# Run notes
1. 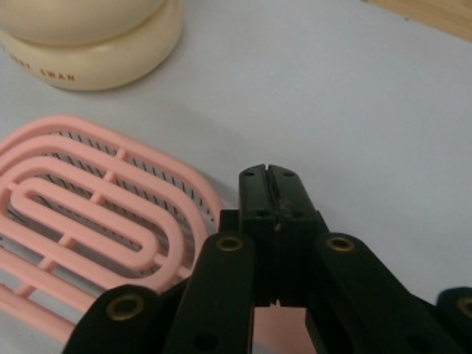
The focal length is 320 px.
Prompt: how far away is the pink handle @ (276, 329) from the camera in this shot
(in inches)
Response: 4.5 inches.

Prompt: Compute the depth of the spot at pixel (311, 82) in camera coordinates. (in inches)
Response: 7.6 inches.

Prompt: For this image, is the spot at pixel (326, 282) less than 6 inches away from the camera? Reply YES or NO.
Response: YES.

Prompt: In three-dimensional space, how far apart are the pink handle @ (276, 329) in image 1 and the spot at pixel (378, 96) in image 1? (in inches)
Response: 5.8 inches.

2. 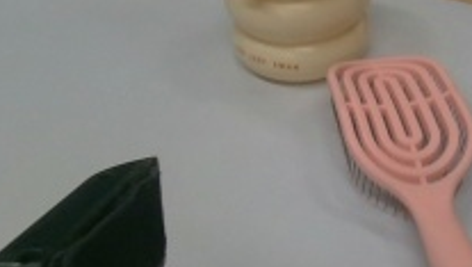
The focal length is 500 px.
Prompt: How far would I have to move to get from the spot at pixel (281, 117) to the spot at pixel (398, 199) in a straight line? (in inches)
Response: 3.9 inches.

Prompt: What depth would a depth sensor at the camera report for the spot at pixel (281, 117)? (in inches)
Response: 13.0 inches.

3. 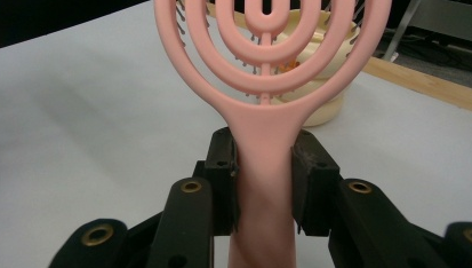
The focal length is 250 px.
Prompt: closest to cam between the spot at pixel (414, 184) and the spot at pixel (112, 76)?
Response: The spot at pixel (414, 184).

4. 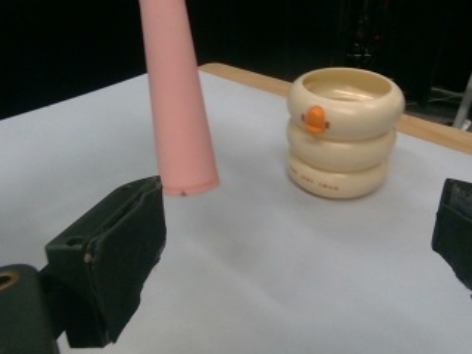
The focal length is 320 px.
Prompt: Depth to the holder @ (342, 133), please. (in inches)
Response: 9.9 inches.

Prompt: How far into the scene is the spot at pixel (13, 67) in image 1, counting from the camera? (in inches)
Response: 7.3 inches.

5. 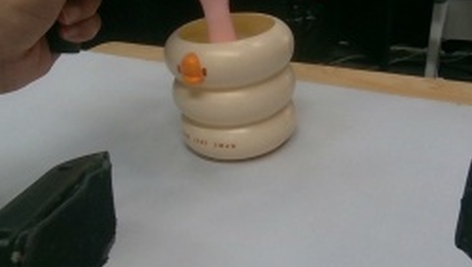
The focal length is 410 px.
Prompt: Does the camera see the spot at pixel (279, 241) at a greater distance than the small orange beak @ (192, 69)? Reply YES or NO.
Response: NO.

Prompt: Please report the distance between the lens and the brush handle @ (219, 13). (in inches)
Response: 12.4 inches.

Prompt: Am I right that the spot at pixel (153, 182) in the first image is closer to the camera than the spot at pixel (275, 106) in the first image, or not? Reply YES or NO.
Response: YES.

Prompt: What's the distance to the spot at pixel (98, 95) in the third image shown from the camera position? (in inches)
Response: 12.7 inches.

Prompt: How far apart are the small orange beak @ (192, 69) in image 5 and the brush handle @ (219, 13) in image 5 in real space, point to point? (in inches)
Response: 2.0 inches.

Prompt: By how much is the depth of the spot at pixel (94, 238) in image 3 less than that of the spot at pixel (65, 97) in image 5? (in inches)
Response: 17.6 inches.

